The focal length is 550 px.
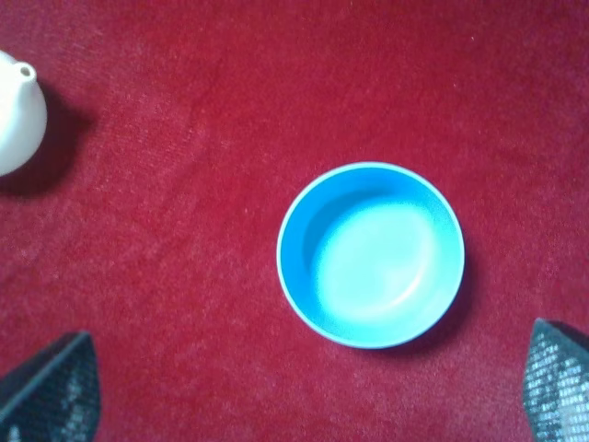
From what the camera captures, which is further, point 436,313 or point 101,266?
point 101,266

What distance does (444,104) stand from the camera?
1.295 ft

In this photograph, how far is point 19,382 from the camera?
0.093 m

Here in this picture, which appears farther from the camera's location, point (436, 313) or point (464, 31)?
point (464, 31)

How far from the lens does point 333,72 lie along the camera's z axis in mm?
396

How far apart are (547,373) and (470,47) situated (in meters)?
0.332

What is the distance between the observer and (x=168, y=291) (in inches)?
15.69

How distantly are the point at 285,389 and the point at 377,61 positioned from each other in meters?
0.243

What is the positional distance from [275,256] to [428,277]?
10.8 cm

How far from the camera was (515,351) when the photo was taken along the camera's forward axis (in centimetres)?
39.4

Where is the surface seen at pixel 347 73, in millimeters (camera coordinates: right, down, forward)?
(39, -108, 396)

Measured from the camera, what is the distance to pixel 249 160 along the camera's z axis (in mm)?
397

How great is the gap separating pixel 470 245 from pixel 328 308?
0.111m

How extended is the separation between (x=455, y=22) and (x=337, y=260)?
0.187 m

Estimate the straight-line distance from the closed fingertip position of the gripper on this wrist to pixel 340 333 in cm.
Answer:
23.6

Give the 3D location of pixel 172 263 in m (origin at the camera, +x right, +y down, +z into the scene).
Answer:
(-0.086, 0.028, 0.398)

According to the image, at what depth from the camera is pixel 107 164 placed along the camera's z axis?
399 millimetres

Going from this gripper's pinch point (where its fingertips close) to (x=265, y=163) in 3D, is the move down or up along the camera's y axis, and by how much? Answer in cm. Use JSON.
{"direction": "up", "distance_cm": 7.4}

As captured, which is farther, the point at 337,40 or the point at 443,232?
the point at 337,40

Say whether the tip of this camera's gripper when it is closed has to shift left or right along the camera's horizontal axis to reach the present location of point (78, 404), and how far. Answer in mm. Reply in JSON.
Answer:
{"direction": "left", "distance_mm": 46}

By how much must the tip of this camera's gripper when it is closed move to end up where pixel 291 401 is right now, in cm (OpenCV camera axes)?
(-0.6, 9.6, 27.7)

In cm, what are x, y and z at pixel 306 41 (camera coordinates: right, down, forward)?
(1.0, -13.0, 39.6)

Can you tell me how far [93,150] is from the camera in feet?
1.309

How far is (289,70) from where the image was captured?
15.61 inches

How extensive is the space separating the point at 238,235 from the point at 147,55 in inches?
5.64
